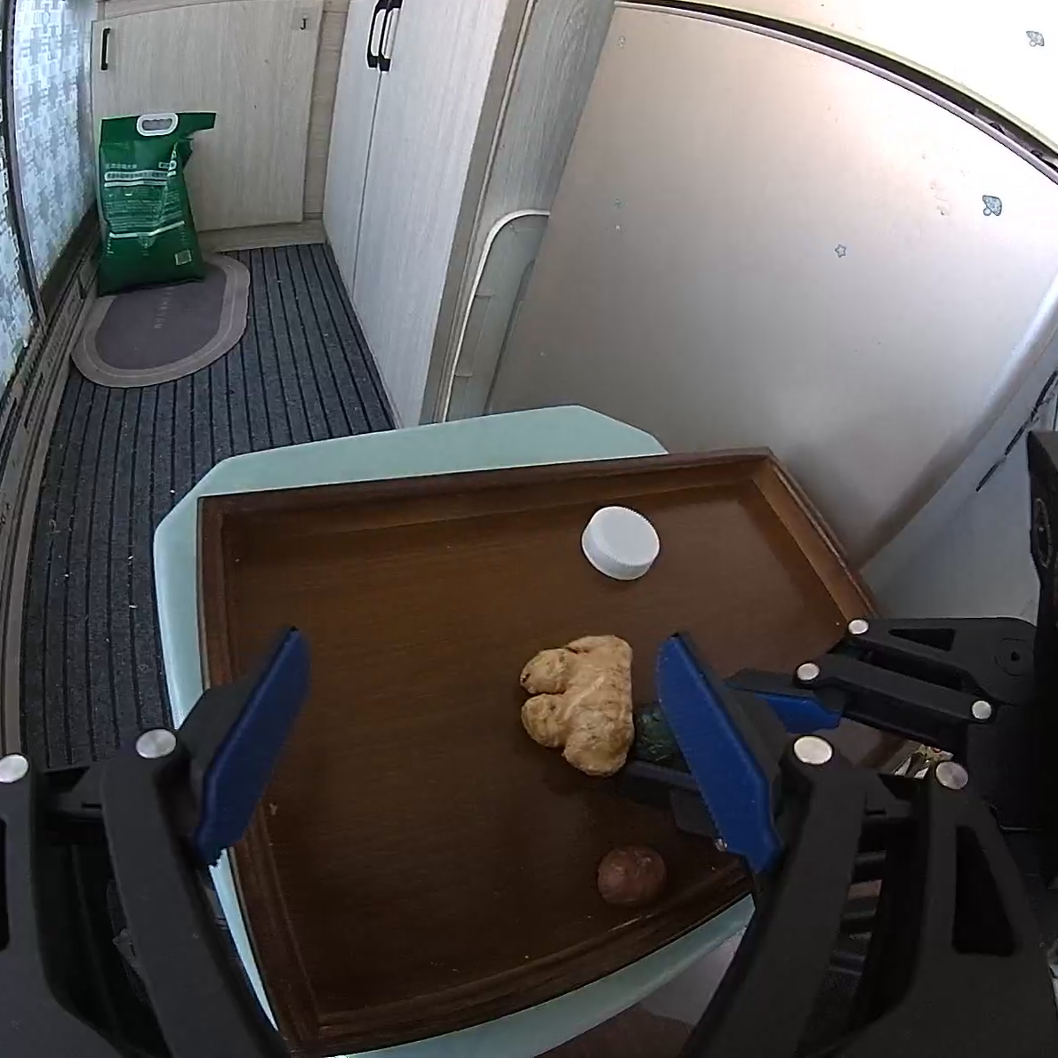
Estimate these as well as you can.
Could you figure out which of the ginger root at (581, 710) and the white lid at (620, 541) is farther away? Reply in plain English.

The white lid is more distant.

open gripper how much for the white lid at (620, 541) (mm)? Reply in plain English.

The white lid at (620, 541): about 31mm.

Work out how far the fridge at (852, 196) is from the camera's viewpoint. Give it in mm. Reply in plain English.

202mm.

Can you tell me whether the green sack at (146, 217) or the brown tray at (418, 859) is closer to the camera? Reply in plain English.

That would be the brown tray.

